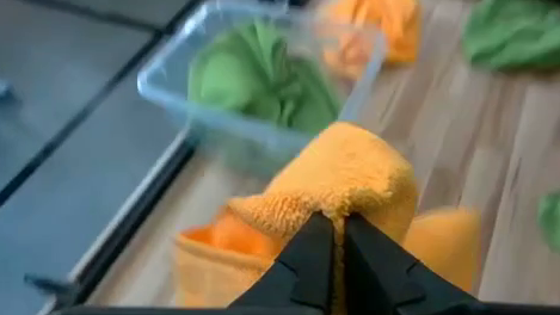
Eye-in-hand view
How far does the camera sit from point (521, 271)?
Around 40.5 centimetres.

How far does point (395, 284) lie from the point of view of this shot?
About 6.4 centimetres.

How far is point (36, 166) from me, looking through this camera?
I'd estimate 188.1 centimetres.

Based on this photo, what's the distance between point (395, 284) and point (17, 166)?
roughly 221.2 centimetres

